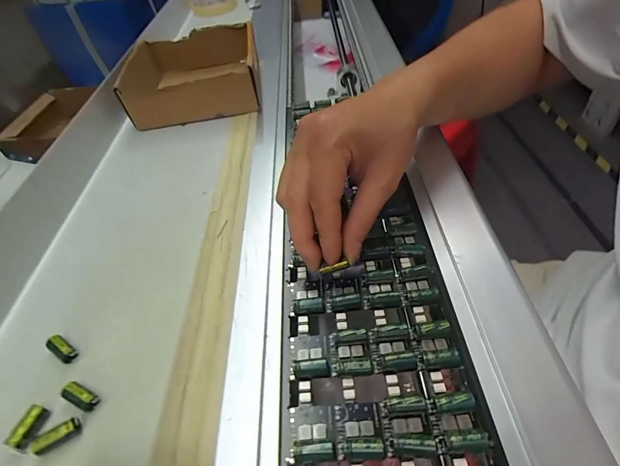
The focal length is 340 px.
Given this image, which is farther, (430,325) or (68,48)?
(68,48)

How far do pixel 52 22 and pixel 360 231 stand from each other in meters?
0.74

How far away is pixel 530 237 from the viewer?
1.35m

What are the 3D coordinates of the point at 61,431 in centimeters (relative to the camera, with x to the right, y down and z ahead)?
(-13.4, 10.7, 18.5)

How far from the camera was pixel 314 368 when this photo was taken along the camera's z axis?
0.20 m

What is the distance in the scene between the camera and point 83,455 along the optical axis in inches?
7.21

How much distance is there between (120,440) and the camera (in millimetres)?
188

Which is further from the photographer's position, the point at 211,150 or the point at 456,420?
the point at 211,150

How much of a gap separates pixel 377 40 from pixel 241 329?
112.8cm

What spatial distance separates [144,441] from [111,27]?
2.402 ft

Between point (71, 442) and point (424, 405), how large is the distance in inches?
7.60

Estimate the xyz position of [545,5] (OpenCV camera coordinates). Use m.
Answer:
(0.220, -0.213, 0.322)

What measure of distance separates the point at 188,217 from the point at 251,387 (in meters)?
0.16

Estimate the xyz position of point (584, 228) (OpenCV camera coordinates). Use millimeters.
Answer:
(1029, -15, 1291)

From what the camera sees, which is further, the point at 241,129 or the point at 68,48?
the point at 68,48

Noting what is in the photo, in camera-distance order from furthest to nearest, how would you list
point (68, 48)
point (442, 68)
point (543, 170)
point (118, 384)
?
point (543, 170), point (68, 48), point (442, 68), point (118, 384)

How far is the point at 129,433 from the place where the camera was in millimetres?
190

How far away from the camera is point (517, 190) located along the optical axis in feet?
4.37

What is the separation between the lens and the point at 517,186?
1.33 metres

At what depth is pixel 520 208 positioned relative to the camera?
1341 mm

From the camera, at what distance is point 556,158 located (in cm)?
128.5

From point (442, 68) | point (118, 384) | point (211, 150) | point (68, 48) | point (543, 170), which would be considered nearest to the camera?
point (118, 384)
